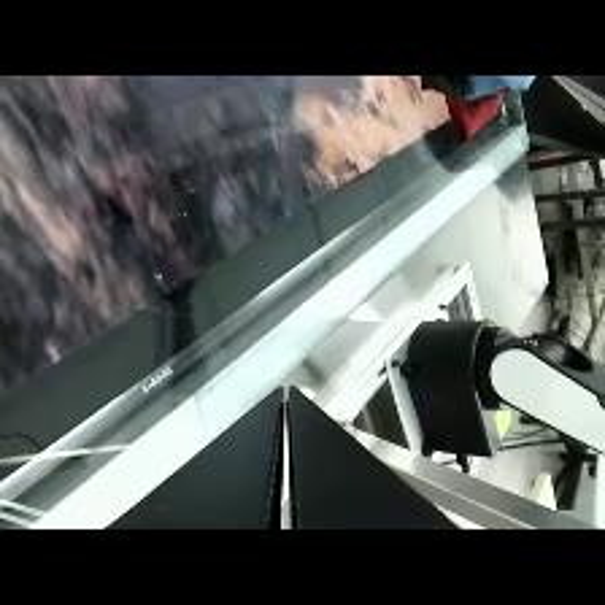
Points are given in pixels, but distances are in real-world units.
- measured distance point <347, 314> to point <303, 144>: 167 mm
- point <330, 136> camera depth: 631 mm
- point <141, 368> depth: 450 mm
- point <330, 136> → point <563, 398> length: 330 mm
